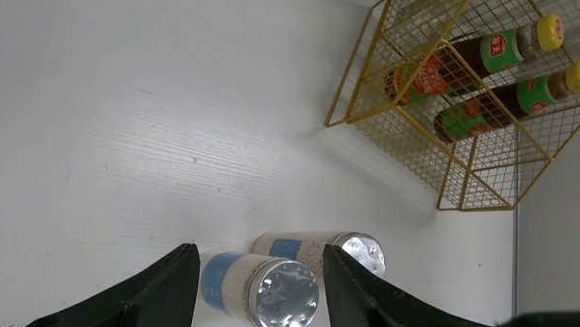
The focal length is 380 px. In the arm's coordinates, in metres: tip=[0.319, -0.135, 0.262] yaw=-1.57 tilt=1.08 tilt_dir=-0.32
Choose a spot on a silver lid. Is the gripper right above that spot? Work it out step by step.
Silver lid: at (284, 292)
Going straight down, the gripper lands at: (137, 252)
Offset right in the image: about 0.077 m
Offset up in the image: about -0.030 m
Image right, in the arm's axes = (cos(yaw), sin(yaw)) = (cos(-1.57), sin(-1.57)) = (0.001, -1.000)
Image up, in the arm's axes = (-sin(yaw), cos(yaw)) = (1.000, 0.001)
Move = offset right * image right + offset up * image up = 0.077 * (0.001, -1.000) + (-0.030) * (1.000, 0.001) = (-0.030, -0.077) m
New position = tip + move = (0.319, -0.135) + (-0.030, -0.077) = (0.289, -0.212) m
Length of the move = sqrt((-0.030)^2 + (-0.077)^2) = 0.083 m
Lined up (within 0.02 m)? 0.083 >= 0.02, so no
